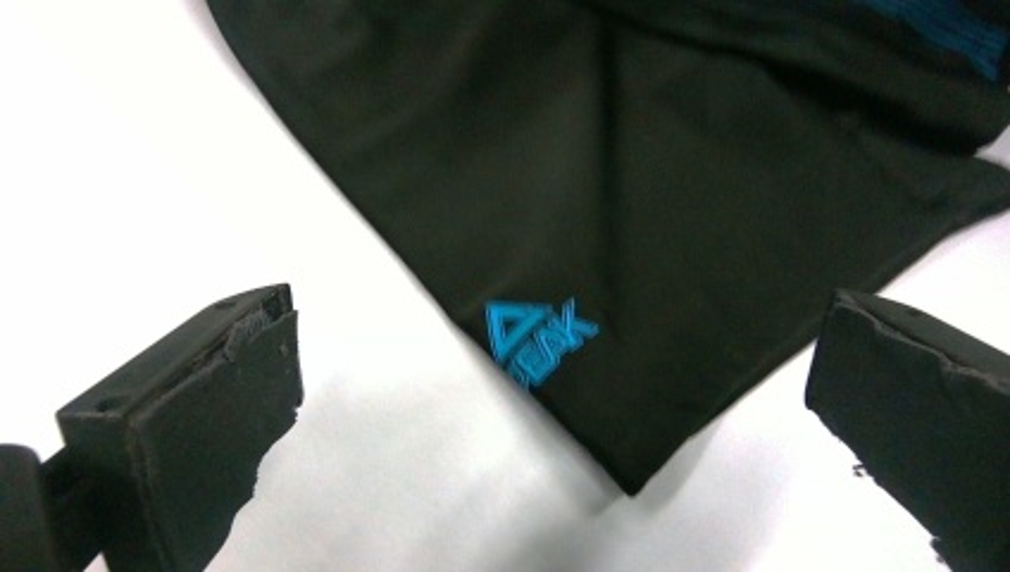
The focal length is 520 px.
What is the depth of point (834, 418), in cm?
8.5
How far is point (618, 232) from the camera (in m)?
0.18
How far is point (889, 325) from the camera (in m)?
0.07
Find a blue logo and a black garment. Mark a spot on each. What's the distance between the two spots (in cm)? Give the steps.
Blue logo: pixel (534, 334), depth ≈ 15.2 cm
Black garment: pixel (677, 168), depth ≈ 20.1 cm
Offset across the image ≈ 8.4 cm
Depth offset = 20.1 − 15.2 = 4.9 cm
Total distance = √(offset across the image² + depth offset²) = √(8.4² + 4.9²) = 9.7 cm
